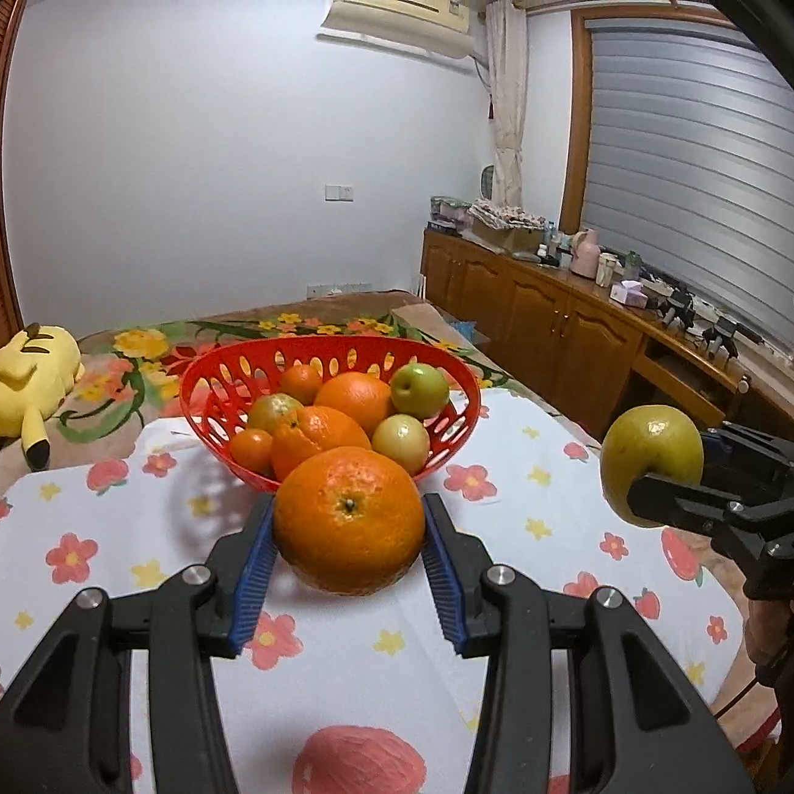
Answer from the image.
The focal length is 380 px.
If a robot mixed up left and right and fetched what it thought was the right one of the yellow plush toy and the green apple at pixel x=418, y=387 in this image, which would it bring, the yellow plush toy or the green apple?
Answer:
the yellow plush toy
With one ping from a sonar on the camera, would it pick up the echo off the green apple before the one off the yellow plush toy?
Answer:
yes
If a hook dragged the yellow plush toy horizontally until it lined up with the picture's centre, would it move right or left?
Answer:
right
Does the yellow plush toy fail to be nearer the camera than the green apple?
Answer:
yes
